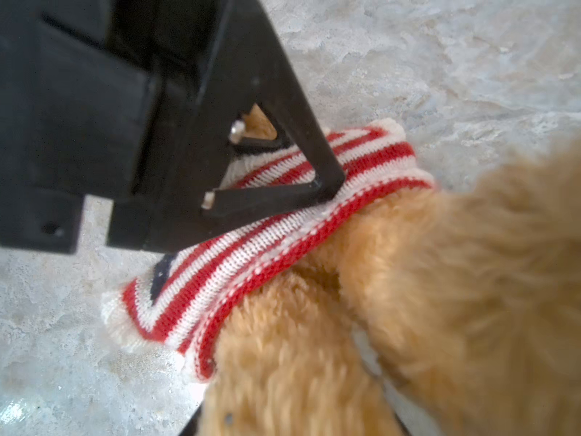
As the crow flies, the surface at (345, 15) to the surface at (63, 237) is 34.6 cm.
Measured from the camera, the surface at (265, 283) is 10.2 cm away.
In this image, the depth of the surface at (247, 408) is roughly 6.6 cm.
The surface at (247, 408) lies at a distance from the surface at (340, 213) of about 7.4 cm.
The surface at (340, 213) has a depth from the camera of 10.7 cm.
The camera is separated from the surface at (213, 200) by 8.7 cm.
In camera coordinates, the surface at (539, 28) has a depth of 24.5 cm.
